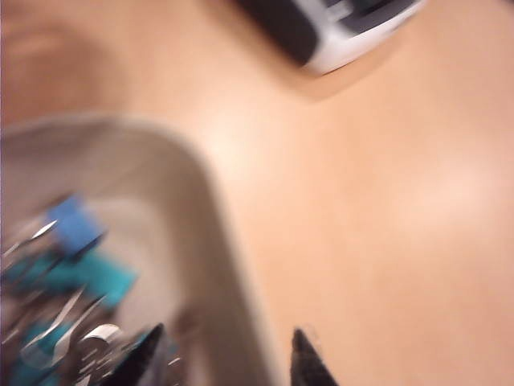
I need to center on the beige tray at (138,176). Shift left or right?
left

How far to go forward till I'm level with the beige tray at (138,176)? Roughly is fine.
4 in

